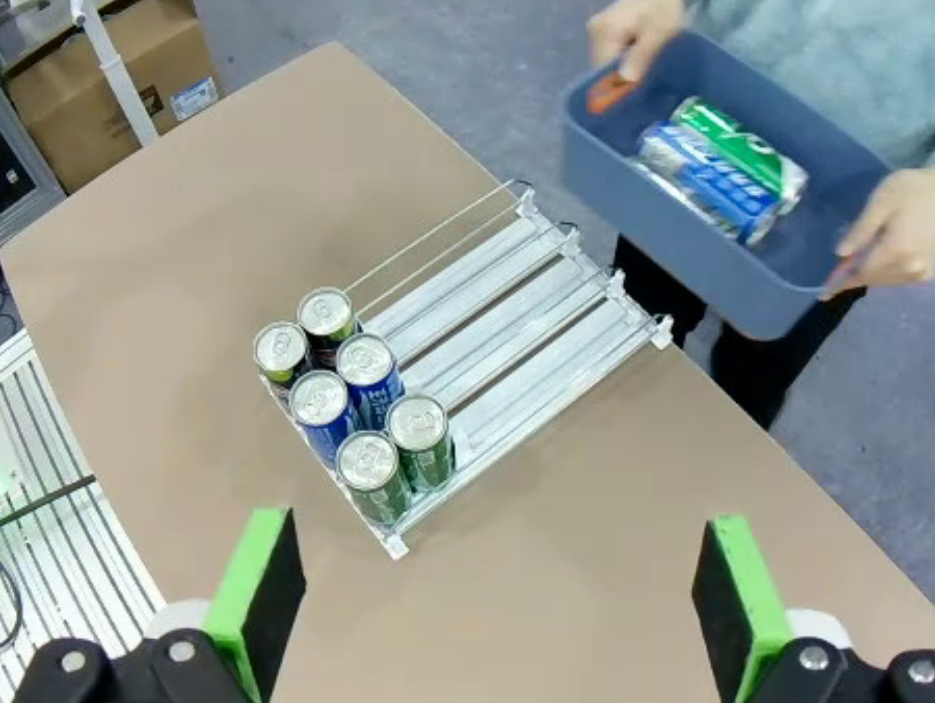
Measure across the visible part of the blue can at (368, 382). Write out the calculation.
True size ≈ 4.5 cm
Opposite edges: (350, 390), (398, 370)
Size in pixels = √((398 − 350)² + (390 − 370)²) = 52 px
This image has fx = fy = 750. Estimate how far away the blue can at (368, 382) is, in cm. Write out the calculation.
Distance = focal length × true size / size in pixels = 750 × 4.5 / 52 = 64.9 cm
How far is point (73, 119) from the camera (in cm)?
183.0
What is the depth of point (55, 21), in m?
1.93
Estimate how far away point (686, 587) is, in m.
0.68
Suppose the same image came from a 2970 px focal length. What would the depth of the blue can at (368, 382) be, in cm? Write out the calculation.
Distance = focal length × true size / size in pixels = 2970 × 4.5 / 52 = 257.0 cm
